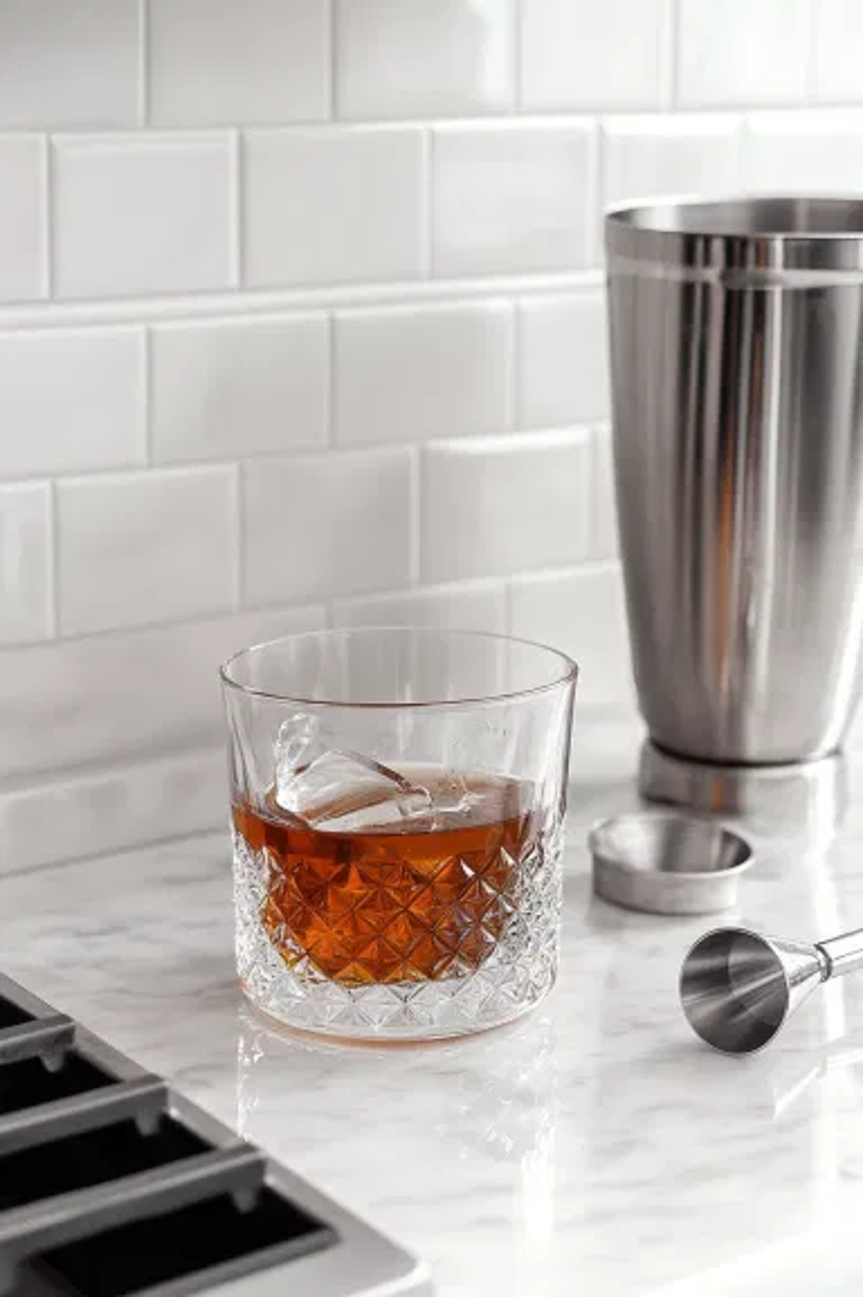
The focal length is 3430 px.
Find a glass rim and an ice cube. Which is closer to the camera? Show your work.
Glass rim: pixel (403, 630), depth ≈ 88.4 cm
Ice cube: pixel (340, 783), depth ≈ 79.6 cm
Comparison: 79.6 < 88.4
Answer: ice cube
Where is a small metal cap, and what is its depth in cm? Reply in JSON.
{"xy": [668, 864], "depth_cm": 90.4}
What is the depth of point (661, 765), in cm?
95.9
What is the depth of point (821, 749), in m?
0.954
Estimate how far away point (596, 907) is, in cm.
87.9
